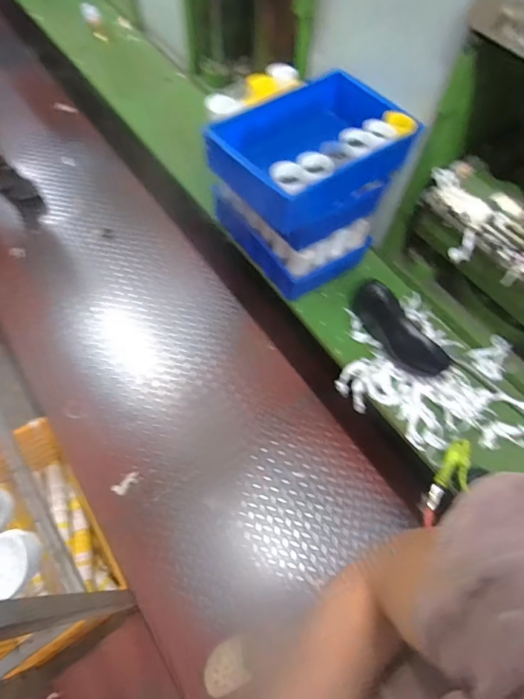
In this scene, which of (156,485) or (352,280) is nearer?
(352,280)

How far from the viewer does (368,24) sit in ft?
2.88

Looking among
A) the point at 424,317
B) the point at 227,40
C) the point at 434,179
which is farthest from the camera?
the point at 227,40

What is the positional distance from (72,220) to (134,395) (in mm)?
810

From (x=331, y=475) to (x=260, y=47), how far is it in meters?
1.39

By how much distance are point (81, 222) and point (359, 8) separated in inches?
49.93

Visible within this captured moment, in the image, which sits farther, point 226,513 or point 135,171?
point 135,171

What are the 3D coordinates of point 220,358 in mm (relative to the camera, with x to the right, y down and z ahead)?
(-147, 33, 1478)

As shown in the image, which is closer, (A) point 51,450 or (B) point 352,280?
(B) point 352,280

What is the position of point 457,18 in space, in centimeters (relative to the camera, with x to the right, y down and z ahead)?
(35.0, -59.2, 75.2)

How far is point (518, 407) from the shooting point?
40.06 inches

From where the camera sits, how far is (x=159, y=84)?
157.8 cm

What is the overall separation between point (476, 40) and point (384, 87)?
262 mm

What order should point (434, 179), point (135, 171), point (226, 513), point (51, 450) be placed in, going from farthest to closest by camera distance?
point (135, 171) → point (51, 450) → point (226, 513) → point (434, 179)

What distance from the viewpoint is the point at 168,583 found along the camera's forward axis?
3.802ft

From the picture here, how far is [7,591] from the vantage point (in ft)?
2.44

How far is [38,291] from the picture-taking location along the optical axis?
5.301ft

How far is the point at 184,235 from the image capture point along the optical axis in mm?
1722

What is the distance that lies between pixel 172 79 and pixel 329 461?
1486mm

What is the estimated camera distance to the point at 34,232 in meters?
1.65

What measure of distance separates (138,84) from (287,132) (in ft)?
2.96

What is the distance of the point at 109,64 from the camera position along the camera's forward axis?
1545 mm

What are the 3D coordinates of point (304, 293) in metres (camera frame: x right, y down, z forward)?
(0.112, -0.147, 1.104)
